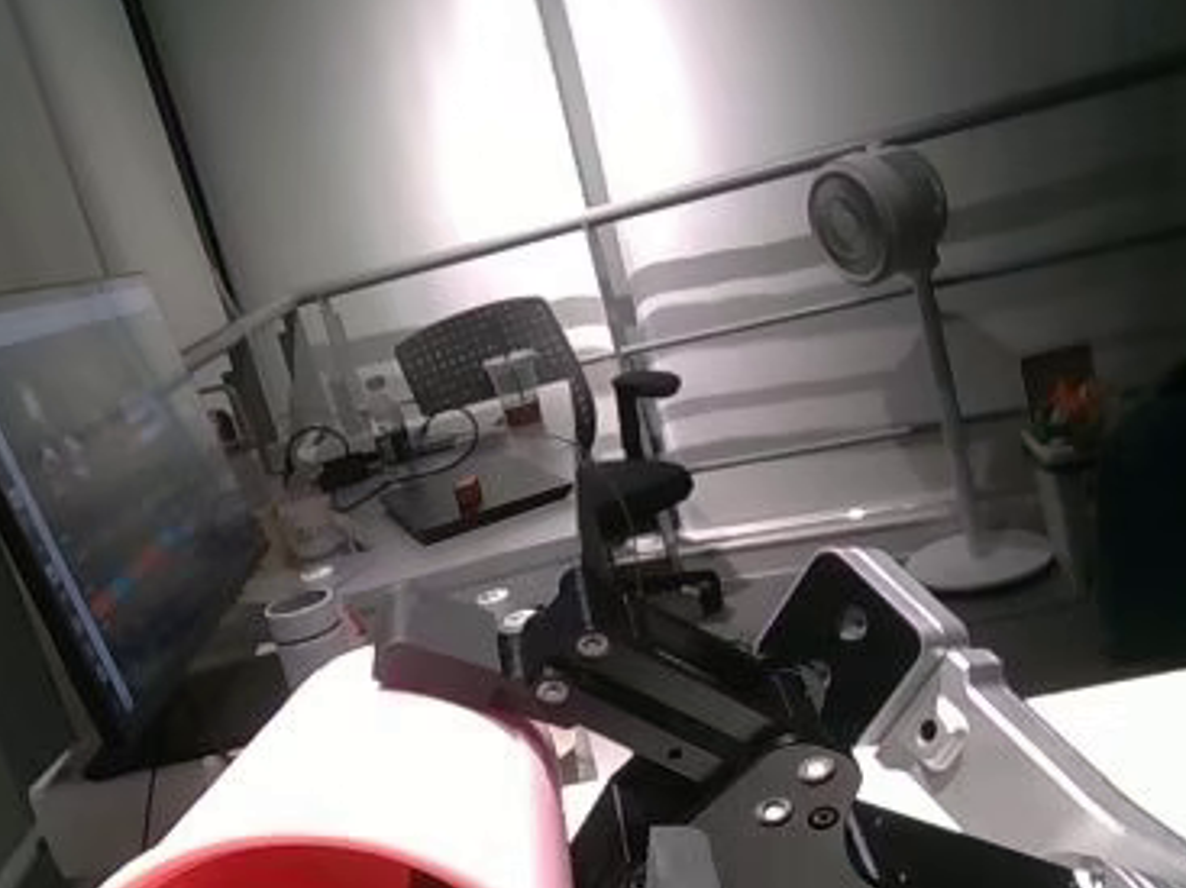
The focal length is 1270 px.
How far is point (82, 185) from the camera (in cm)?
242.4
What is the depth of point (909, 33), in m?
2.878
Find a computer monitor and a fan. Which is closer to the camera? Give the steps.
Computer monitor: pixel (63, 389), depth ≈ 112.2 cm
Fan: pixel (874, 205), depth ≈ 261.4 cm
Compare the depths: 112.2 < 261.4
Answer: computer monitor
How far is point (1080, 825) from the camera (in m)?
0.277
